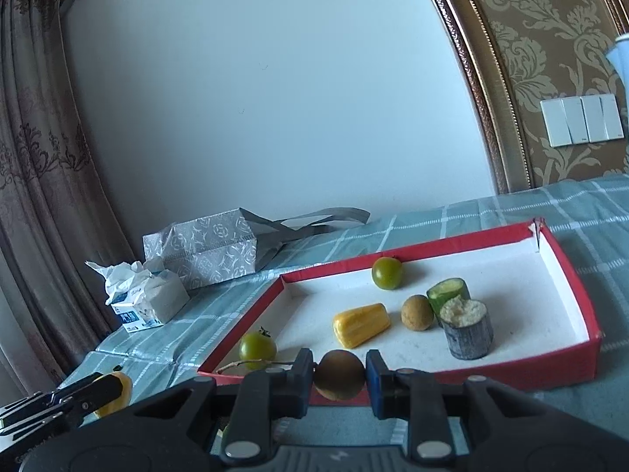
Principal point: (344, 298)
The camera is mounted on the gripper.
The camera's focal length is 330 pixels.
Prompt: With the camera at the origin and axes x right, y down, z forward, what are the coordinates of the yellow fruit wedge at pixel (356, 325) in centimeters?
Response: [1.5, 4.0, 26.9]

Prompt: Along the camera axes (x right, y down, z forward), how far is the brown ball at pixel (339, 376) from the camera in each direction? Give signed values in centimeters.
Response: [0.0, 3.9, 12.2]

